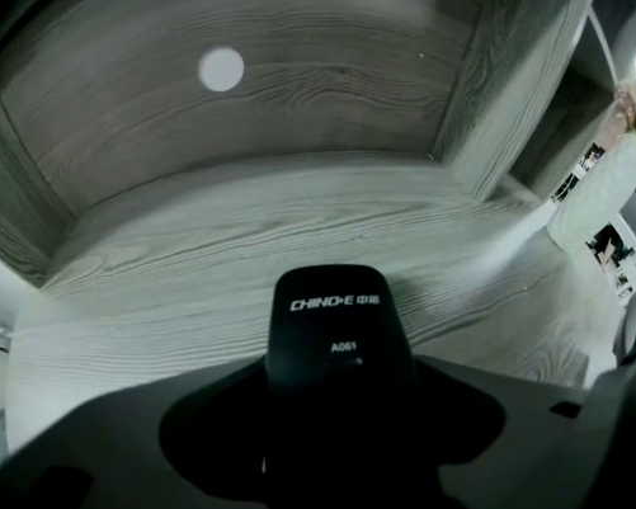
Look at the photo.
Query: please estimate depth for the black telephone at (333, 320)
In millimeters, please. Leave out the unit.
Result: 94
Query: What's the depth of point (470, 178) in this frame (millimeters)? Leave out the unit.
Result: 204
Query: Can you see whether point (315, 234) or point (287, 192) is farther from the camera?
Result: point (287, 192)
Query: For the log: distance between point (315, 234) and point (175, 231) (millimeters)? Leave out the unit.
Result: 136
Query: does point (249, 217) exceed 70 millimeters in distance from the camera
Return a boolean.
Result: True
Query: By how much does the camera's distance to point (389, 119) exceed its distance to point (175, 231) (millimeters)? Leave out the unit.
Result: 58
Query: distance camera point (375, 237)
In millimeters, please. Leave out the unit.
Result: 160
